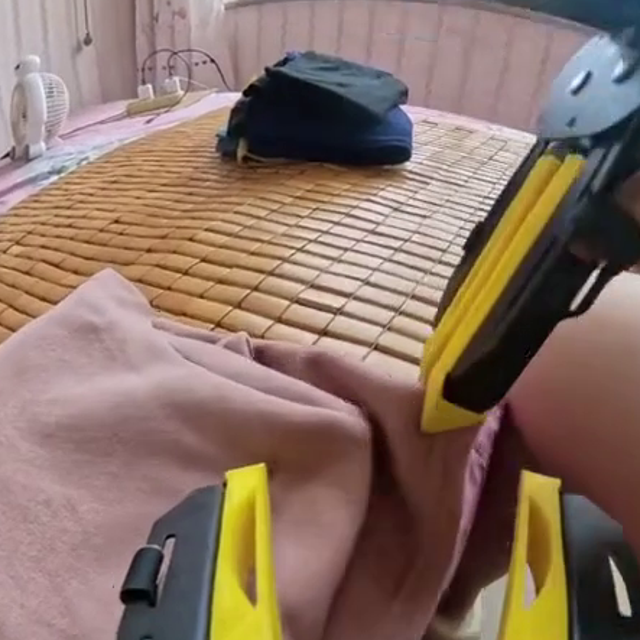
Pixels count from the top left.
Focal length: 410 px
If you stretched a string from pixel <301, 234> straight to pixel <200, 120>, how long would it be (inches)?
35
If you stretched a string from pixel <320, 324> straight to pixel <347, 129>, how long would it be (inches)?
19
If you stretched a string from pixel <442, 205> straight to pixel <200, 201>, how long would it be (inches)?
14
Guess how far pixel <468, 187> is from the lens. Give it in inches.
27
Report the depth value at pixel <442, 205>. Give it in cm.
62
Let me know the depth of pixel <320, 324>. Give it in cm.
38
